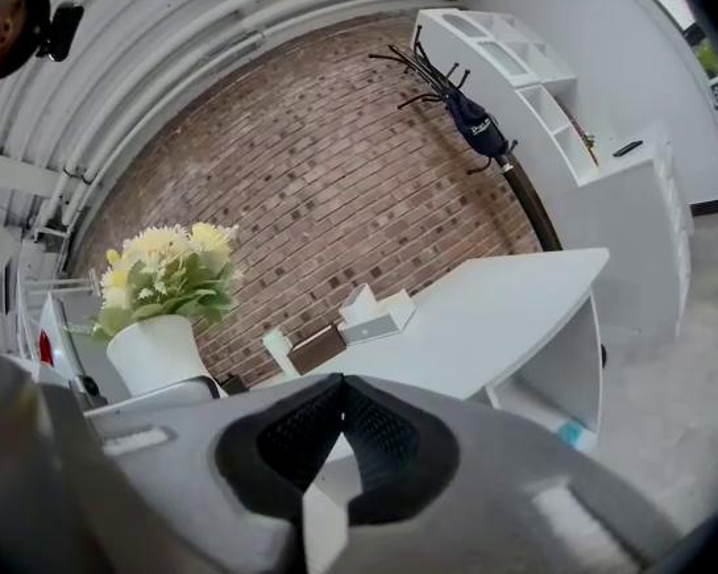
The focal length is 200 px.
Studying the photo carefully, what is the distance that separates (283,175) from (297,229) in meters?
0.29

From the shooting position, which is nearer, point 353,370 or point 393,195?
point 353,370

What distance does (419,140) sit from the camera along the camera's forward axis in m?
0.85

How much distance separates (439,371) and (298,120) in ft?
4.02

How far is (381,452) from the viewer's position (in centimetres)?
7.6

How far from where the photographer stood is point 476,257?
90.7 centimetres

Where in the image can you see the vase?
(157, 352)

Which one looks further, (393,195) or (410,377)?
(393,195)

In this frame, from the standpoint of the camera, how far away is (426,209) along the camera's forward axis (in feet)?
2.90

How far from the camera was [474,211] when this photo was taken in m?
0.89

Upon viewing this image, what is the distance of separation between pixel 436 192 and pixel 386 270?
0.45m

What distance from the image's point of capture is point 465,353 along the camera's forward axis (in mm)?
346

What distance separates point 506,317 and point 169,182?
5.471 feet

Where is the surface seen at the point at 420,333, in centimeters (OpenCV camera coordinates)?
(16.6, 12.5, 52.2)

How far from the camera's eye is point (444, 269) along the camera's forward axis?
0.91m

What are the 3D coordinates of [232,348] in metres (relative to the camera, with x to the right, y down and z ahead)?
(-0.653, 0.328, 0.899)

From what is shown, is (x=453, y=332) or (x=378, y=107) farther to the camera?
(x=378, y=107)

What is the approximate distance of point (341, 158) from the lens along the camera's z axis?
850 mm
